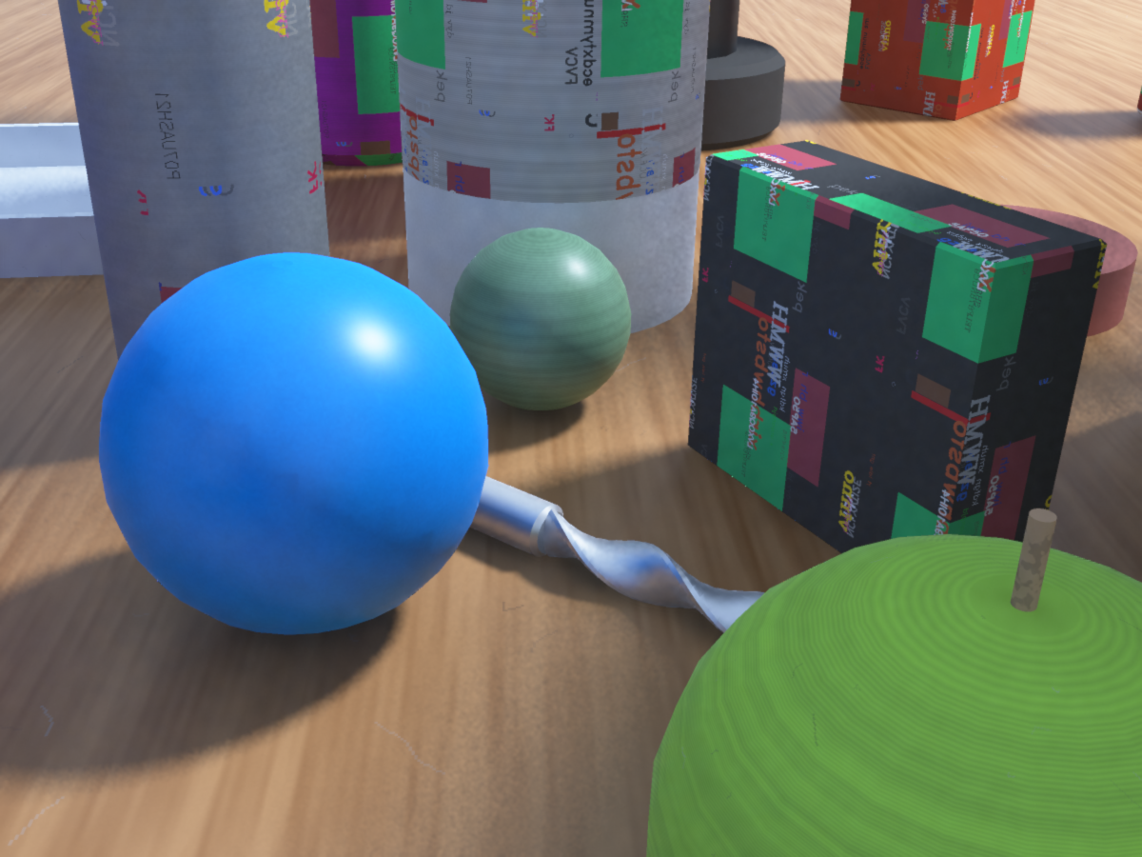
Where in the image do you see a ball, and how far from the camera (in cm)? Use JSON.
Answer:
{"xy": [541, 318], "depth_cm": 28.0}

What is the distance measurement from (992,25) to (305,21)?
0.425 m

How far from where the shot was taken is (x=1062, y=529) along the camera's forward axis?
10.23 inches

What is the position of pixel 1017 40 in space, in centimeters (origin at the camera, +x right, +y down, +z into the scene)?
(22.4, -19.5, 61.9)

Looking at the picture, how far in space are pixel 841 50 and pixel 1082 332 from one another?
58.8cm

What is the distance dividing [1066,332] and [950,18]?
41.3cm

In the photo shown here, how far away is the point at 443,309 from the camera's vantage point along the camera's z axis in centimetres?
35.5

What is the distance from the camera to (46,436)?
291mm

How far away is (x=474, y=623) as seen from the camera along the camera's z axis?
22.8 centimetres

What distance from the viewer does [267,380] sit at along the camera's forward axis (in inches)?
7.34

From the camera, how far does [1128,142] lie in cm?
56.1

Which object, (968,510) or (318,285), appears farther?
(968,510)

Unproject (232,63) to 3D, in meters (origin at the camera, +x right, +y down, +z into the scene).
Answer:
(-0.070, -0.076, 0.256)

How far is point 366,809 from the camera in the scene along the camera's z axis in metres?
0.185

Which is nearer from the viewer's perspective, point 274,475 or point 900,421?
point 274,475

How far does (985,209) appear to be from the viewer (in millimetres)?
225

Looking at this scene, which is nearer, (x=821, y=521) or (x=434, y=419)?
(x=434, y=419)

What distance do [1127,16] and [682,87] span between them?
71.2 centimetres
